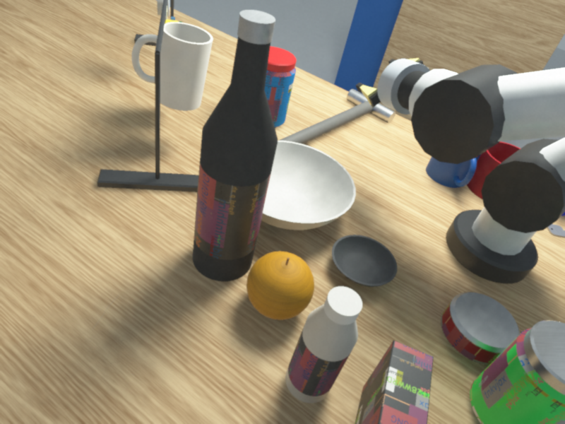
Looking through the camera, the bottle seen at column 324, row 345 is about 0.374 metres away.
Of the key seen at column 556, row 230 and the can seen at column 478, row 326, nearest the camera position is the can.
Measured from the camera, the bowl seen at column 364, row 261 sits behind pixel column 555, row 403 by 0.216 metres.
The distance from the camera to pixel column 303, row 251 comes out to 0.594 metres.
Of pixel column 459, row 202 and pixel column 3, row 338, the one farther from the camera is pixel column 459, row 202.
For pixel column 138, row 29 versus pixel column 255, row 274, the deeper object is pixel column 138, row 29.
Looking through the camera, pixel column 405, row 392 is about 0.363 metres away.
The real-world distance between the key seen at column 556, row 230 and the can seen at column 478, row 326 is approximately 0.346 metres.
